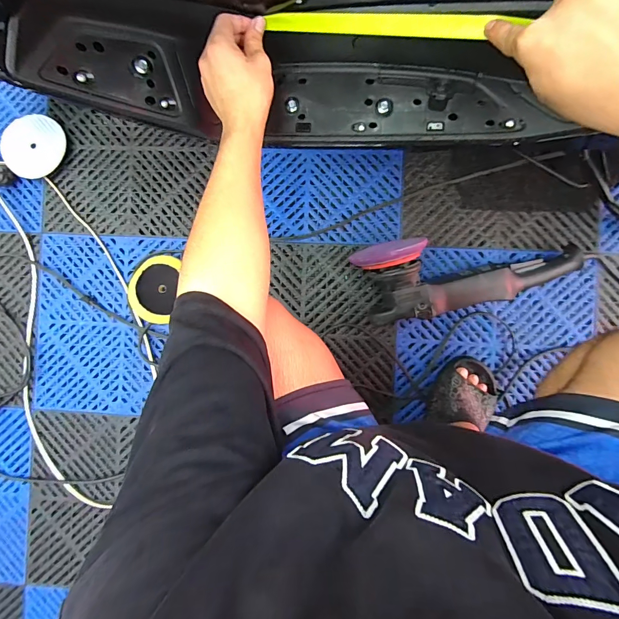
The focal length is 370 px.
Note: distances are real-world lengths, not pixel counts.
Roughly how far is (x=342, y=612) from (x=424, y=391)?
664 millimetres

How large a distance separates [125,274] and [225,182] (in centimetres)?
53.4

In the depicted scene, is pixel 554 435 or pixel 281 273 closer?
pixel 554 435

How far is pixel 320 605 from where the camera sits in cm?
19.1

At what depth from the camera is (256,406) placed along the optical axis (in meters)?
0.300

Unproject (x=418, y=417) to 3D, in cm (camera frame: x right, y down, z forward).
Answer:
(22.6, 22.3, 82.0)

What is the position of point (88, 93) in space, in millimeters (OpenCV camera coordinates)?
(-247, -242, 371)

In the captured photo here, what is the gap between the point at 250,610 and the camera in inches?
7.13

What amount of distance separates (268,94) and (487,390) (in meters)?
0.687

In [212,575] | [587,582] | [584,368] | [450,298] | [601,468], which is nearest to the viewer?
[212,575]

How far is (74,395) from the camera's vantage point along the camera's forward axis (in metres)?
0.820

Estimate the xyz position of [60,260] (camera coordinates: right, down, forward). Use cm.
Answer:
(-56.8, -11.3, 78.8)

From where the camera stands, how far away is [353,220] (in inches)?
30.97

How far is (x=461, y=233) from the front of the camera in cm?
79.1

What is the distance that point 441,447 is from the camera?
365mm

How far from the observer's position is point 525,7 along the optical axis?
315 mm

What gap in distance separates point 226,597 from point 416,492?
138 millimetres

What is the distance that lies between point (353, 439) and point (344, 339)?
488 millimetres

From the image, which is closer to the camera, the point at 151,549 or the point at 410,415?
the point at 151,549

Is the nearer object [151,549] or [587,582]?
[151,549]

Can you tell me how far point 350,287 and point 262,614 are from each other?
0.649 m

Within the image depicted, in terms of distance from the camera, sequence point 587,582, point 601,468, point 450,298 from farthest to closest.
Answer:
1. point 450,298
2. point 601,468
3. point 587,582

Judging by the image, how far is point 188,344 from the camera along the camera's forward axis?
0.965 ft
